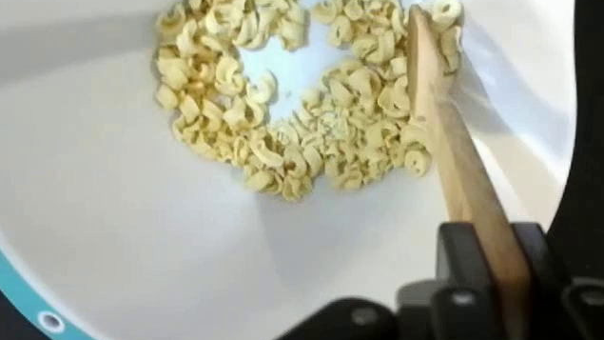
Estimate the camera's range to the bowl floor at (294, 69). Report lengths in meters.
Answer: 0.46
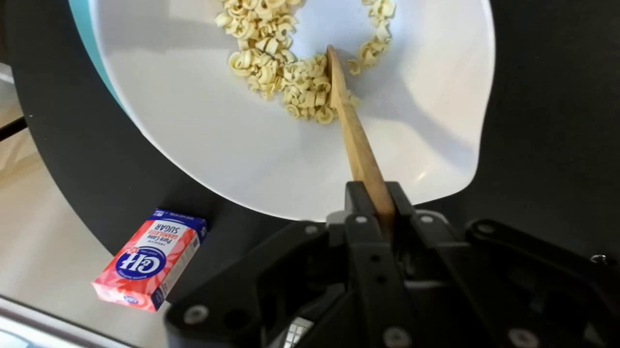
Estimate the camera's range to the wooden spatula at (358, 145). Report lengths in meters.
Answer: 0.19
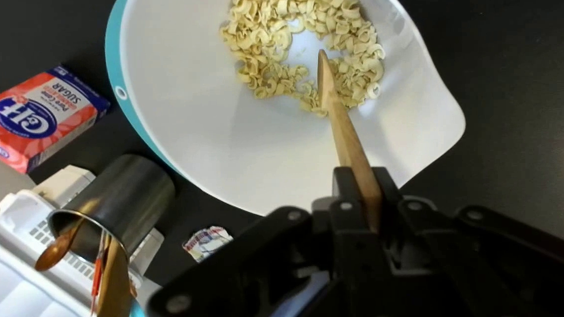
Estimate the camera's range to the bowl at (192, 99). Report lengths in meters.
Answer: 0.44
